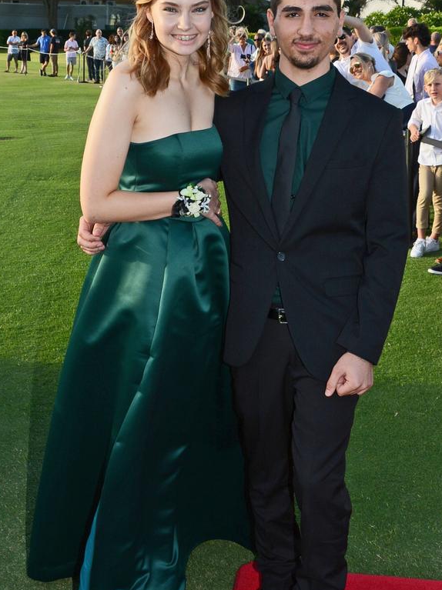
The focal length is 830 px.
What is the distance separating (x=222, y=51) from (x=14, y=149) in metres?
11.6

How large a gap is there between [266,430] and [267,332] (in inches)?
13.9

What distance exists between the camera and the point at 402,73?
1087 cm

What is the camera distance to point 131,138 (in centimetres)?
264

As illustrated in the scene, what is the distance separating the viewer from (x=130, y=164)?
269 centimetres

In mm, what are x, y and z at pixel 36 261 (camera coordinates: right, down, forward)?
(-1670, -306, 7535)

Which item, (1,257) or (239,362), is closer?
(239,362)

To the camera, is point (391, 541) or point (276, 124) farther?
point (391, 541)

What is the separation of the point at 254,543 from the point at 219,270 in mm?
1209

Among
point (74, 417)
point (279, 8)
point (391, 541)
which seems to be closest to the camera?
point (279, 8)

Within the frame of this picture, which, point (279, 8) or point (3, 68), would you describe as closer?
point (279, 8)

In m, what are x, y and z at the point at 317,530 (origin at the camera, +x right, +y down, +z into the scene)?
(0.30, 0.74, 2.59)

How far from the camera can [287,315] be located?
253cm

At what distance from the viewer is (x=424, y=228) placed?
812 cm

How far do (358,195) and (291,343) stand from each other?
0.50 metres

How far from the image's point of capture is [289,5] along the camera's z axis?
2.44m

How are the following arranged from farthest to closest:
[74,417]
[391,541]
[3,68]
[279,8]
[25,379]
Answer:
[3,68] > [25,379] > [391,541] > [74,417] > [279,8]

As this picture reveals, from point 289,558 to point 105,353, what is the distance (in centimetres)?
96

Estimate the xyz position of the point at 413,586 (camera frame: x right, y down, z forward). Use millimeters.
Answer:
(722, 1097, 3112)

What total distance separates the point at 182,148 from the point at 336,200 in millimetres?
532

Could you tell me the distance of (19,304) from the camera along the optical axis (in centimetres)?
637

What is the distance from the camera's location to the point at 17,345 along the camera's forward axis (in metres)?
5.55

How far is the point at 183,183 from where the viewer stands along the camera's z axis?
268 cm
